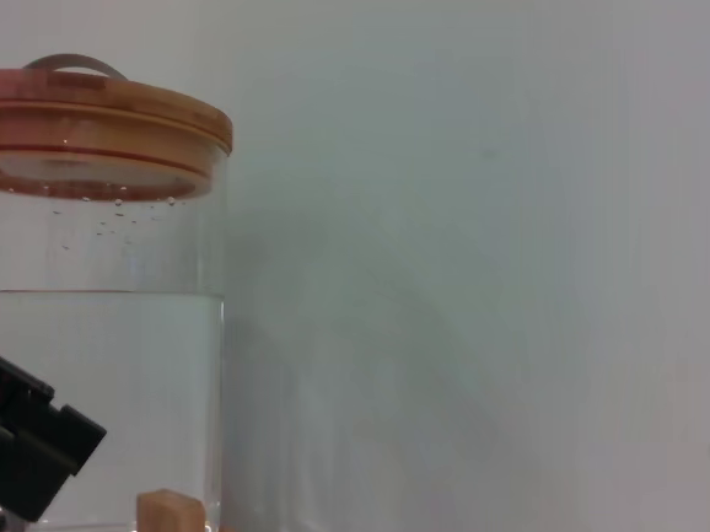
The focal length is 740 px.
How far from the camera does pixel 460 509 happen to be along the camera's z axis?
16.05 inches

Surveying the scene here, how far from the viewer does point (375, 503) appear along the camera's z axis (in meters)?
0.433

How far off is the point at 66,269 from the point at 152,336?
0.048 m

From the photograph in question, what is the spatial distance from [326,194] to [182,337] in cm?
14.5

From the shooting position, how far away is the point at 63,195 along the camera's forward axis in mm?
344

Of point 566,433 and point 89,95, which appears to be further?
point 566,433

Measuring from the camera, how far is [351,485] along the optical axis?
0.440 meters

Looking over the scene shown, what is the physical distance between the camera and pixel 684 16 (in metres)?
0.372

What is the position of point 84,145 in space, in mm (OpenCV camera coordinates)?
(-120, -53, 333)

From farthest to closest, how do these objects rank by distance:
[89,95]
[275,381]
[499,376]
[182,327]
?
[275,381], [499,376], [182,327], [89,95]

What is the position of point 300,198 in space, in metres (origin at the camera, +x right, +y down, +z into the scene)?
(-0.035, -0.043, 0.471)

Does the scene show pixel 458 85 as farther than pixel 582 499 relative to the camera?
Yes

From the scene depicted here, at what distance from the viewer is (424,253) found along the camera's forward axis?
0.427 metres

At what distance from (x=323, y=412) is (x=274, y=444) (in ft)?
0.137

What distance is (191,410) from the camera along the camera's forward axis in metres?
0.360

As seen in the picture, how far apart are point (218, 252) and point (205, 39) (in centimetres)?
18.7

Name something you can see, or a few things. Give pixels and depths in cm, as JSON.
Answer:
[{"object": "jar", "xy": [81, 377], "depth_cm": 33.1}, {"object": "wooden lid", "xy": [81, 129], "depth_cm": 33.0}]

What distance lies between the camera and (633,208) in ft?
1.231
